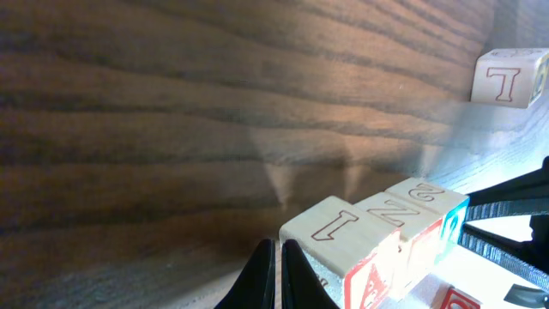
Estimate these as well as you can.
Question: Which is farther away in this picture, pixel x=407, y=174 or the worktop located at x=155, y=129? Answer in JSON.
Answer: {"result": "pixel x=407, y=174"}

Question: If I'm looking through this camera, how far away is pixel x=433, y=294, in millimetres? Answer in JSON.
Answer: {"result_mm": 263}

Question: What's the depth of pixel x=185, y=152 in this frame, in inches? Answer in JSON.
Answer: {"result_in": 2.8}

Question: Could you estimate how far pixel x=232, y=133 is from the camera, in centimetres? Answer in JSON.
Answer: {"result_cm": 7.8}

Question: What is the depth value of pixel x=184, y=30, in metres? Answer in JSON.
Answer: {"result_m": 0.063}

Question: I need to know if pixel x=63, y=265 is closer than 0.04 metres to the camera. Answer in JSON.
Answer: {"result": false}

